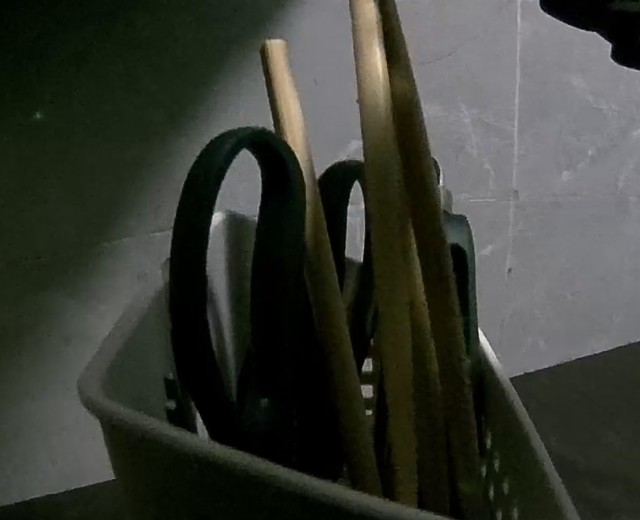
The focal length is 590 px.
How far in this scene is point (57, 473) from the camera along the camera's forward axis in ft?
0.974

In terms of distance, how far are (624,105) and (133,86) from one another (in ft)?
1.107

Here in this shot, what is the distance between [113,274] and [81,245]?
0.89 inches

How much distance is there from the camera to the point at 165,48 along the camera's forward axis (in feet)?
0.880

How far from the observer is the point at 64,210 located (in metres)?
0.268

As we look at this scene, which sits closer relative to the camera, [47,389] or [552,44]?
[47,389]

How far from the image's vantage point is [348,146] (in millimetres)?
319

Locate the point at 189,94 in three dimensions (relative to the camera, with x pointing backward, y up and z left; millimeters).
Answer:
(-279, 84, 64)

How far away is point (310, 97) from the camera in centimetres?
30.4

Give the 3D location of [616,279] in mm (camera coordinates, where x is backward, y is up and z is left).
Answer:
(-435, -8, -240)

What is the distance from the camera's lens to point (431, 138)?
0.336 m

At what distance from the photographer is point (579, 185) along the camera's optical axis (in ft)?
1.286

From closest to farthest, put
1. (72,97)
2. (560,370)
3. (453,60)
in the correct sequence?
(72,97) < (453,60) < (560,370)

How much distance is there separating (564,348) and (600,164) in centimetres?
14.8

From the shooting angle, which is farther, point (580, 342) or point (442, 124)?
point (580, 342)

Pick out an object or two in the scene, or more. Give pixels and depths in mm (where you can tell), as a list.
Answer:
- single wooden chopstick (320, 276)
- grey marbled tile wall (627, 95): 387 mm

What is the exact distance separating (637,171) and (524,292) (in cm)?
14.3

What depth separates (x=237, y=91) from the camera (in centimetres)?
28.8
